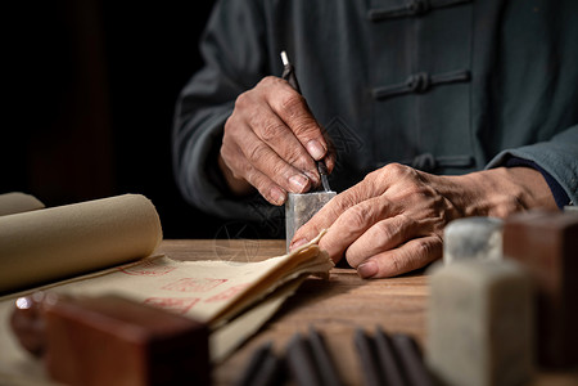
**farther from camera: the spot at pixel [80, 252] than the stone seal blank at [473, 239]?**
yep

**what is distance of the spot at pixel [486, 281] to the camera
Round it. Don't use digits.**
forty-nine centimetres

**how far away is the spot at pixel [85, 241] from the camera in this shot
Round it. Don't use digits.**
seventy-two centimetres

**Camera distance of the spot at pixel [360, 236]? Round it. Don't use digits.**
seventy-six centimetres

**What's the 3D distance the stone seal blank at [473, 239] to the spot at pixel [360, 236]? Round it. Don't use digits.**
twenty-one centimetres

